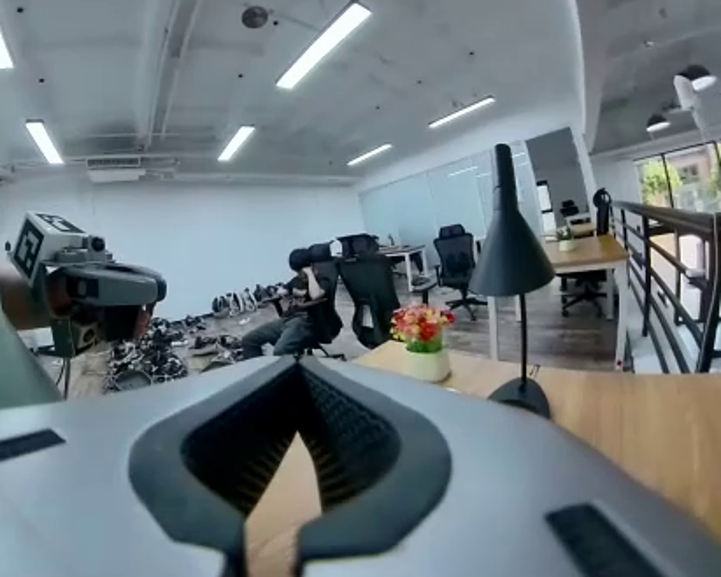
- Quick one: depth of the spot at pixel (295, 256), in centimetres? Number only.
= 214.2
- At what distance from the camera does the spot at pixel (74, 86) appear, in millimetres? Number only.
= 1291
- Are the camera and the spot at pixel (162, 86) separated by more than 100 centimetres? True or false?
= True
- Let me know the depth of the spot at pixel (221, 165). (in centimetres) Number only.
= 419.2
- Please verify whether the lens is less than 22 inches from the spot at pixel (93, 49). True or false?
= False
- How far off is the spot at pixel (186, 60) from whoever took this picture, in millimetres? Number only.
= 1888
